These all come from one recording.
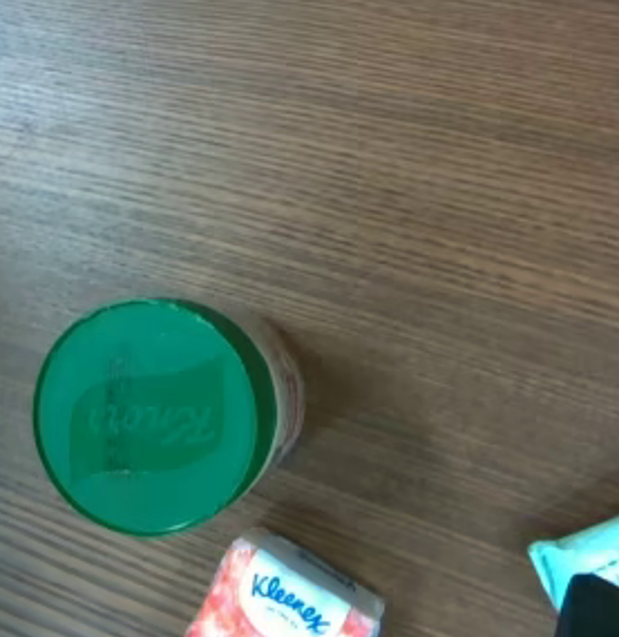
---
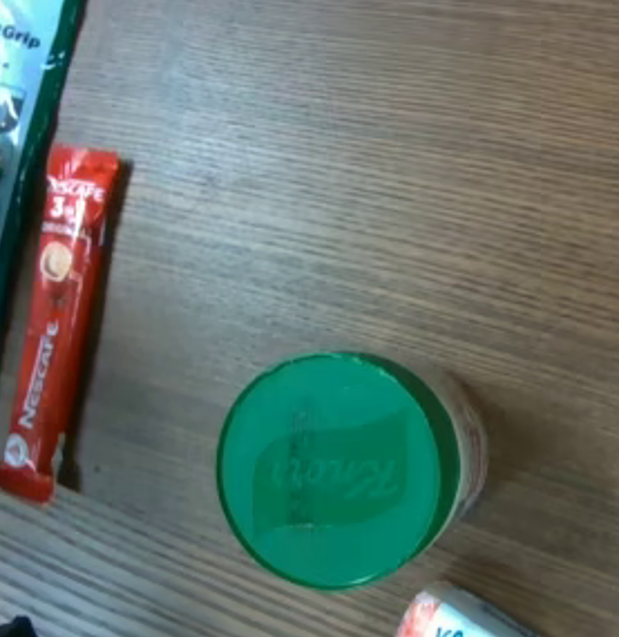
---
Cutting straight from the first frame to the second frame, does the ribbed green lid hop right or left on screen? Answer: right
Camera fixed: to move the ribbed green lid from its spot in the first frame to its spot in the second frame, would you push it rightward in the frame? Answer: yes
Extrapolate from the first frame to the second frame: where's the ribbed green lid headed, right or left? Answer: right
